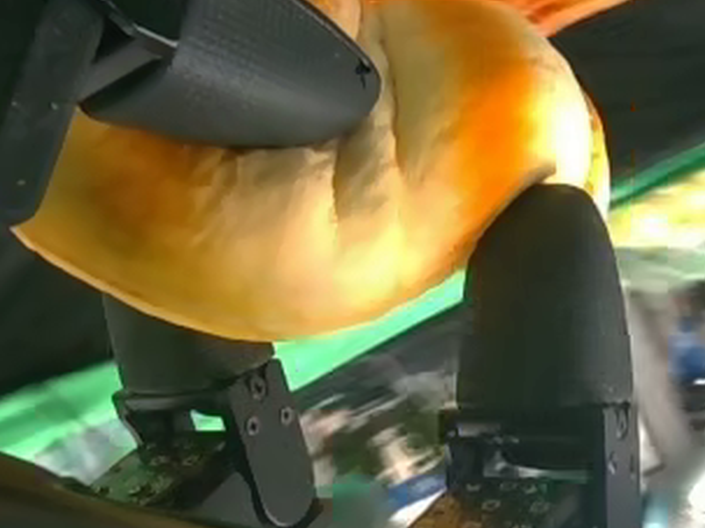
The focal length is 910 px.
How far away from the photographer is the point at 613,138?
35.37 inches

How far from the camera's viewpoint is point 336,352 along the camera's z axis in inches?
41.43

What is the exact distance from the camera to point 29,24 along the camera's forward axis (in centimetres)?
7.6

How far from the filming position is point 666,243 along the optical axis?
1.027m

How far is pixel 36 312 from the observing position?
818mm

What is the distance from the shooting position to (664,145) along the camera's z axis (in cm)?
89.1

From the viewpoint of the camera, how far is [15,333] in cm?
81.3

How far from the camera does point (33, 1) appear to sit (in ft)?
0.250
